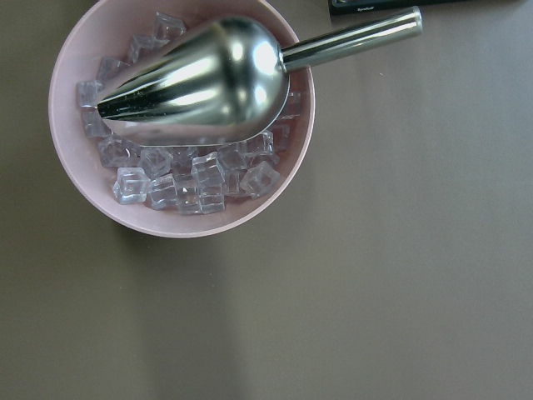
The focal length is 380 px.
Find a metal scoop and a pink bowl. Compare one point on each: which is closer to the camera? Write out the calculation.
Metal scoop: pixel (213, 87), depth ~ 27.4 cm
Pink bowl: pixel (102, 33), depth ~ 30.4 cm
Comparison: 27.4 < 30.4
Answer: metal scoop
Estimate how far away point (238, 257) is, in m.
0.380
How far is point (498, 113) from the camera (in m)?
0.378
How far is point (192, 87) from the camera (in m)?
0.276
